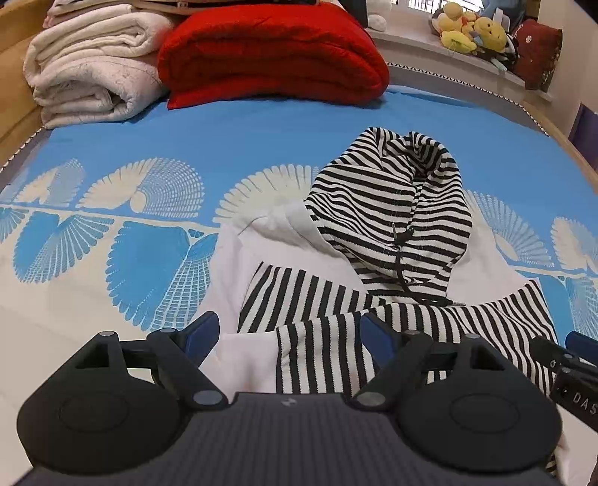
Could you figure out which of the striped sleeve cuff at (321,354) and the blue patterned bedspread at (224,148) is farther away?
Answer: the blue patterned bedspread
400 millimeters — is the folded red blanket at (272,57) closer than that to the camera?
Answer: nope
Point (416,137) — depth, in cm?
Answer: approximately 40.0 centimeters
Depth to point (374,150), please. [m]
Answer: approximately 0.429 meters
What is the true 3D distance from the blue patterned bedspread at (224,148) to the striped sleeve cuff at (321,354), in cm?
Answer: approximately 40.5 centimeters
